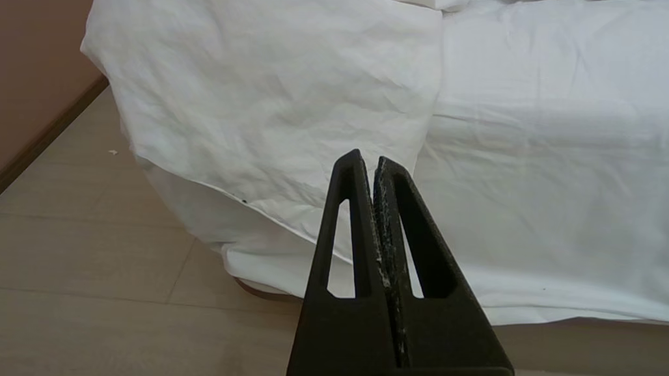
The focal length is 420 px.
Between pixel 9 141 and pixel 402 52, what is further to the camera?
pixel 9 141

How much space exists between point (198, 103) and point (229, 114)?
2.7 cm

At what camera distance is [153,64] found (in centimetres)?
33.9

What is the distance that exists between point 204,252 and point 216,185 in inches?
23.89

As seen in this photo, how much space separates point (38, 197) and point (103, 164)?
0.169 metres

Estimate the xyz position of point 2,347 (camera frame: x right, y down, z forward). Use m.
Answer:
(-0.618, 0.296, 0.795)

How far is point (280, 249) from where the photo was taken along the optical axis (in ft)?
1.569

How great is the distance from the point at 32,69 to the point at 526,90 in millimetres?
1310

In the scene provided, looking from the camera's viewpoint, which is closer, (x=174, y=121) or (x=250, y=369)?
(x=174, y=121)

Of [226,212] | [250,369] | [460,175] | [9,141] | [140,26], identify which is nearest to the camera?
[140,26]

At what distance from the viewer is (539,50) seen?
14.91 inches

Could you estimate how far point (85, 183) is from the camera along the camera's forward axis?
3.617 feet

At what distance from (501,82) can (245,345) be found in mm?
640

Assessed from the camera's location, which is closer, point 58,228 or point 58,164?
point 58,228

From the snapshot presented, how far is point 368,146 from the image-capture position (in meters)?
0.342

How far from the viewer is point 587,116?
1.149ft

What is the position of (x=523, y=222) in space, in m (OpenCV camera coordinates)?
(0.192, 0.035, 0.425)

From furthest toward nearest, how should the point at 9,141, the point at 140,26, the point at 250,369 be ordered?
the point at 9,141 → the point at 250,369 → the point at 140,26

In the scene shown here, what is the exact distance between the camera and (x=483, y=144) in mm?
377

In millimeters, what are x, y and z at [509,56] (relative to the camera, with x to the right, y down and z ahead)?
(158, -119, 377)

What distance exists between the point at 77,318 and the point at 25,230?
318 millimetres

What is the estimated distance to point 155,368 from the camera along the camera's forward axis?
2.473 feet

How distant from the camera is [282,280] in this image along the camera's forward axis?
489 mm
